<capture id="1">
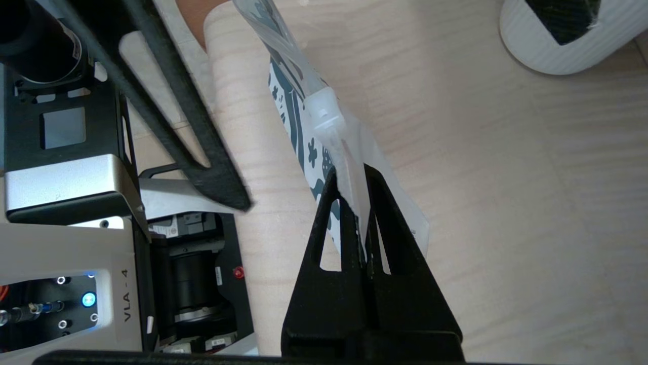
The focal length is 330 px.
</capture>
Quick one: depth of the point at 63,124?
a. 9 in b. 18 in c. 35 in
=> b.
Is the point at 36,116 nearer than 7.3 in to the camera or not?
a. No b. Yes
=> a.
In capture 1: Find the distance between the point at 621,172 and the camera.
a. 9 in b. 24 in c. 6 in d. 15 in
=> a.
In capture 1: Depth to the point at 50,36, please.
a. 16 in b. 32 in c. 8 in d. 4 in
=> a.
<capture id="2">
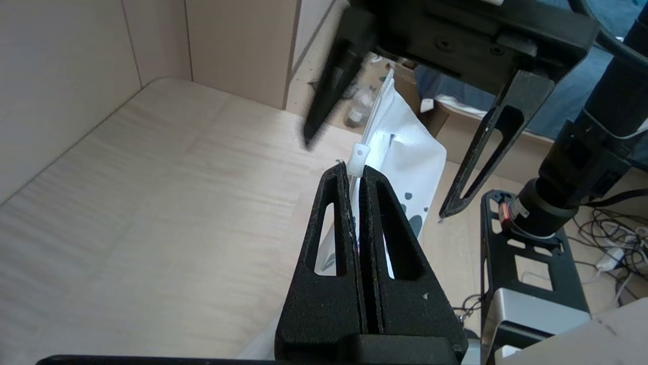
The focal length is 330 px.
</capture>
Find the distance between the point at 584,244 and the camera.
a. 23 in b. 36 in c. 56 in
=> c.
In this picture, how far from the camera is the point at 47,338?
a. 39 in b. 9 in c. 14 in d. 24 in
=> b.
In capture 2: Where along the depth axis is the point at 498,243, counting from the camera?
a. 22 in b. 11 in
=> a.
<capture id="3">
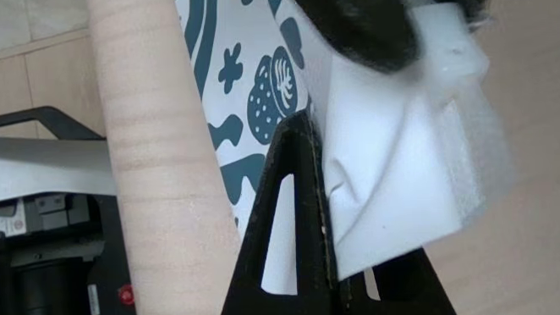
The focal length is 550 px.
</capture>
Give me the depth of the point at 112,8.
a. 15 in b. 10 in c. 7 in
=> b.
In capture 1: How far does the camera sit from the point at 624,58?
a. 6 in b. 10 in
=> b.
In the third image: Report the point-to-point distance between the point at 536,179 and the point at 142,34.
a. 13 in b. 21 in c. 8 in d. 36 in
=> c.
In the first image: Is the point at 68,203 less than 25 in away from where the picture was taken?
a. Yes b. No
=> a.
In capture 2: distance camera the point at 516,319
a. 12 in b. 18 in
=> b.
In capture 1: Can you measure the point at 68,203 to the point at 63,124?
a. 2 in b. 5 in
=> b.
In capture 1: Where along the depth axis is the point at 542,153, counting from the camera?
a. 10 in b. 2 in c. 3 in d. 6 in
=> a.
